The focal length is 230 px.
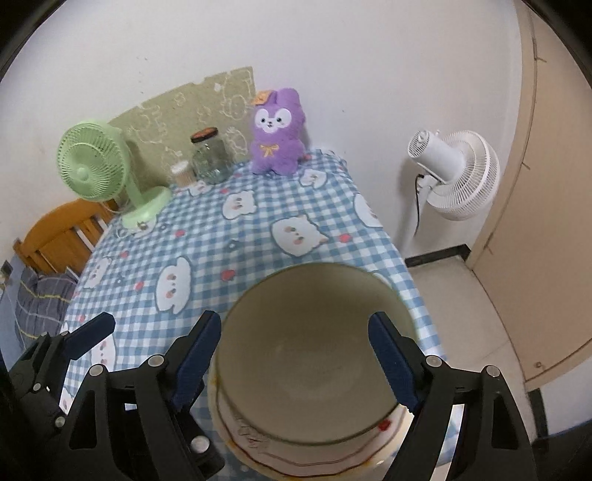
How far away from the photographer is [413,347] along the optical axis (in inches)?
3.11

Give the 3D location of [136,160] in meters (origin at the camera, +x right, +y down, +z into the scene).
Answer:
(-0.477, -0.284, 0.527)

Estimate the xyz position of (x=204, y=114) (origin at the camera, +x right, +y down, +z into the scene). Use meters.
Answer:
(-0.237, -0.372, 0.488)

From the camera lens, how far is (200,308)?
0.306m

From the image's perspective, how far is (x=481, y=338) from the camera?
795 mm

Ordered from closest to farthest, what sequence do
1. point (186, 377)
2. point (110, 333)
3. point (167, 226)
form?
point (186, 377)
point (110, 333)
point (167, 226)

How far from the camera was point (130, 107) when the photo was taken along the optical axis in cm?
40.6

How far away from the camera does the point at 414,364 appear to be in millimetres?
70

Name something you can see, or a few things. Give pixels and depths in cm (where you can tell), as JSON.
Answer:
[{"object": "white floor fan", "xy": [454, 174], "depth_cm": 48.2}, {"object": "wooden chair", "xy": [60, 230]}]

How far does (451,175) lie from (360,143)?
0.290m

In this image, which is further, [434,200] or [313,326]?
[434,200]

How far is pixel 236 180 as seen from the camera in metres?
0.544

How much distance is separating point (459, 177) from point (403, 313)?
0.571 meters

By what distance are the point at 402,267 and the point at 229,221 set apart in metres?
0.319

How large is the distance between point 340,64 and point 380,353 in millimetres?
645

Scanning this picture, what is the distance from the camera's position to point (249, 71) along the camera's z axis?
428mm

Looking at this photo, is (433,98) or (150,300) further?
(433,98)

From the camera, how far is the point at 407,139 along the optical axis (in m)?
0.612
